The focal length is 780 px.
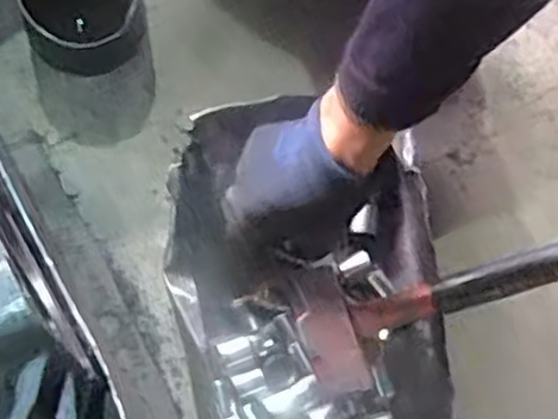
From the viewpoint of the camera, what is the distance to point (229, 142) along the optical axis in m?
0.641

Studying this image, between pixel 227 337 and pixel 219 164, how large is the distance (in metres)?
0.141

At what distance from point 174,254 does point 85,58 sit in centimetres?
20.0

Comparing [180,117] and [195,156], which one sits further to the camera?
[180,117]

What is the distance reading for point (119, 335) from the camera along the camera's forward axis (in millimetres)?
631

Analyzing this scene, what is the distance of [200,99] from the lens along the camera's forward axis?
0.699 m

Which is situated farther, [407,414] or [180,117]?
[180,117]

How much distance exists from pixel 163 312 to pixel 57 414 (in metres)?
0.234

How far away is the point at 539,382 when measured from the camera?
0.696m

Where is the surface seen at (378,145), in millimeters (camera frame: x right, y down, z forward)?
(64, -42, 521)

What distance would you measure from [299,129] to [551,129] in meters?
0.289

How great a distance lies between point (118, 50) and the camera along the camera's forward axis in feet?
2.249

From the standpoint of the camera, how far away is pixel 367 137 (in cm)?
51.4

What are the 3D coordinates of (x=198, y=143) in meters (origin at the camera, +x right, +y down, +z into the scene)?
(-0.067, -0.054, 0.634)

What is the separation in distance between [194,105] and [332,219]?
193mm

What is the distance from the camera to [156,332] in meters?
0.645

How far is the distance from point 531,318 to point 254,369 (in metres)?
0.253

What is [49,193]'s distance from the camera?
65.8 cm

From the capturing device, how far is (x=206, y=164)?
641 millimetres

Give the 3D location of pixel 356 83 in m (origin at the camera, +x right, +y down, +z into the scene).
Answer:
(0.046, -0.077, 0.487)
